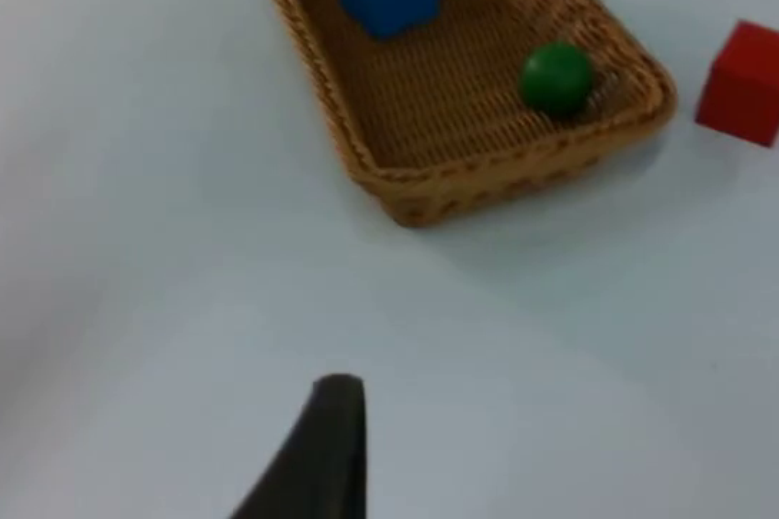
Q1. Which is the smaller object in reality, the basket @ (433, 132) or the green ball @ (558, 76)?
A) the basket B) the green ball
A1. B

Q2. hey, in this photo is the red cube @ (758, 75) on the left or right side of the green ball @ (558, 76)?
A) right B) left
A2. A

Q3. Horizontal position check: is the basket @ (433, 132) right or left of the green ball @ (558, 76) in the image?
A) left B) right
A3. A

